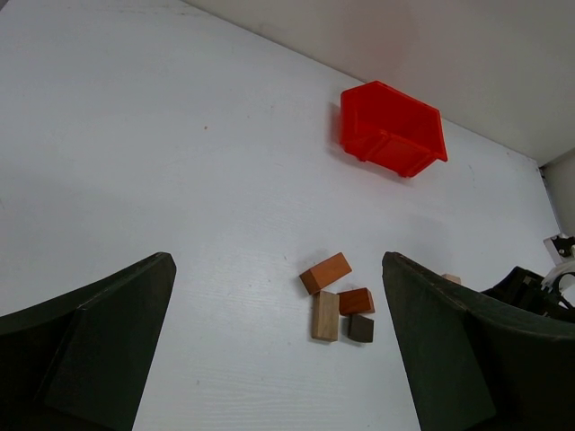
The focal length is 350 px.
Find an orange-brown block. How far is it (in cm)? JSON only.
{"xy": [328, 271], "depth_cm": 45.4}
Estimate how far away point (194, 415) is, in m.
0.349
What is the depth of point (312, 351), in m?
0.430
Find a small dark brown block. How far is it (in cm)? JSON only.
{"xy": [360, 332], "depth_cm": 45.0}
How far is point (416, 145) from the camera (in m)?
0.569
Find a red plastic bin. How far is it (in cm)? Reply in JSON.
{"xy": [414, 144], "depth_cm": 56.8}
